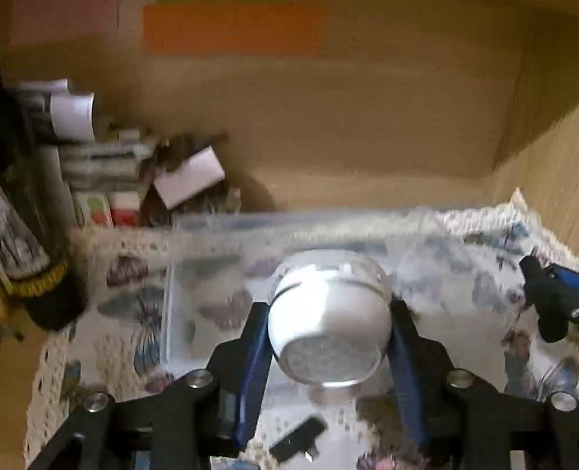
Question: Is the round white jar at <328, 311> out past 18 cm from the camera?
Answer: Nope.

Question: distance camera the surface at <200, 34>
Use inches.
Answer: 13.3 in.

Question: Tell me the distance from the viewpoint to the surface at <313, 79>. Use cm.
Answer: 39.5 cm.

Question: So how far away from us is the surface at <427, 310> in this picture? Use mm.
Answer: 336 mm.

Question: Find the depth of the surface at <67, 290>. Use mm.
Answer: 282 mm.

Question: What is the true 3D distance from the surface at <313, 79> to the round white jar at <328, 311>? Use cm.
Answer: 36.0 cm.

